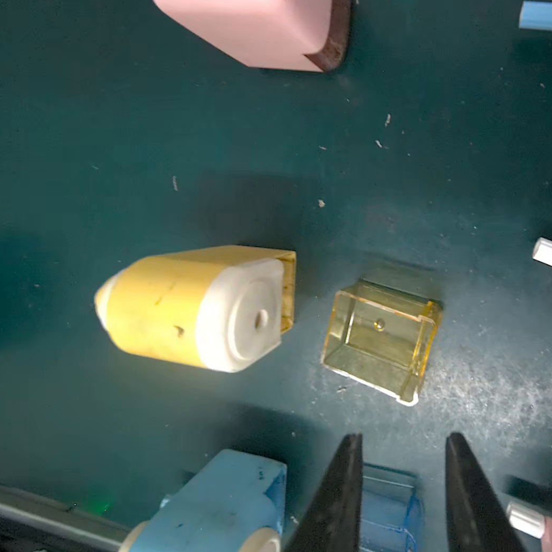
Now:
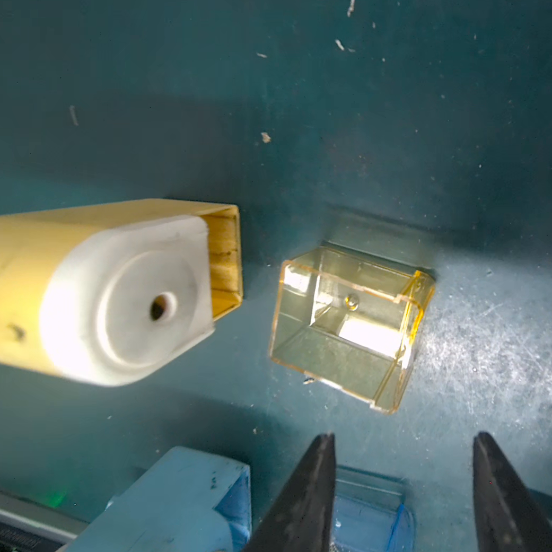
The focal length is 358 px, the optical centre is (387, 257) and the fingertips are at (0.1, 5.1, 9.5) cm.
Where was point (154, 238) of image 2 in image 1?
[258, 273]
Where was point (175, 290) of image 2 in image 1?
[267, 309]
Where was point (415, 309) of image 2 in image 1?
[428, 330]
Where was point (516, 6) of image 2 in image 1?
[498, 125]
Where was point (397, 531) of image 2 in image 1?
[409, 520]
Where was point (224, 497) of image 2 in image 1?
[270, 486]
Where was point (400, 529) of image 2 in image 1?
[411, 518]
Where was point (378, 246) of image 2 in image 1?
[401, 283]
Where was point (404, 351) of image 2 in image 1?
[420, 362]
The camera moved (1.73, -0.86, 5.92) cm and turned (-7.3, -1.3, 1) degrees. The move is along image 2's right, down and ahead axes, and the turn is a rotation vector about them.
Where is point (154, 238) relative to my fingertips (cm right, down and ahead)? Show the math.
Match in image 1: (258, 273)
Lens distortion: small
Without the rotation = (258, 273) rotated by (7.3, 1.3, -1) degrees = (267, 230)
Shift in x = 267 − 154 = 113 px
Pixels from centre = 267 − 387 = -120 px
Depth = (focal length × move right − pixels from centre × move ahead) / shift = (358 × 1.73 − (-120) × 5.92) / 113 = (619.34 − (-710.4)) / 113 = 1329.74 / 113 = 11.8 cm
Right of the camera = (x − centre x) × depth / focal length = (154 − 387) × 11.8 / 358 = -7.7 cm
Down from the camera = (y − centre y) × depth / focal length = (238 − 257) × 11.8 / 358 = -0.6 cm
Offset = (right, down, depth) − fingertips = (-7.7, -0.6, 11.8) − (0.1, 5.1, 9.5) = (-7.8, -5.7, 2.3) cm
If I closed now, would that point be between the fingertips? no
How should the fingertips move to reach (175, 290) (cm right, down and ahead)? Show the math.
Match in image 1: (267, 309)
Lens distortion: small
Without the rotation = (267, 309) rotated by (7.3, 1.3, -1) degrees = (278, 265)
Shift in x = 278 − 175 = 103 px
Pixels from centre = 278 − 387 = -109 px
Depth = (focal length × move right − pixels from centre × move ahead) / shift = (358 × 1.73 − (-109) × 5.92) / 103 = (619.34 − (-645.28)) / 103 = 1264.62 / 103 = 12.3 cm
Right of the camera = (x − centre x) × depth / focal length = (175 − 387) × 12.3 / 358 = -7.3 cm
Down from the camera = (y − centre y) × depth / focal length = (290 − 257) × 12.3 / 358 = 1.1 cm
Offset = (right, down, depth) − fingertips = (-7.3, 1.1, 12.3) − (0.1, 5.1, 9.5) = (-7.4, -4.0, 2.8) cm
If I closed now, would that point be between the fingertips? no
